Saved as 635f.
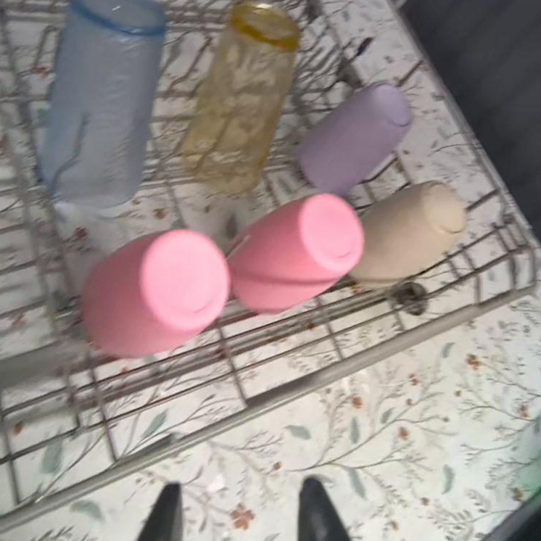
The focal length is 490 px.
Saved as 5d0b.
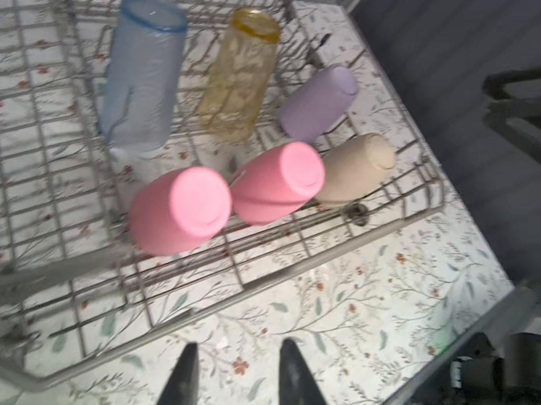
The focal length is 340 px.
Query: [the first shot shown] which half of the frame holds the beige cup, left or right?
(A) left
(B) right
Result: B
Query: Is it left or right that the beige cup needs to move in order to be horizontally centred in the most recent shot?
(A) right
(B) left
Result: B
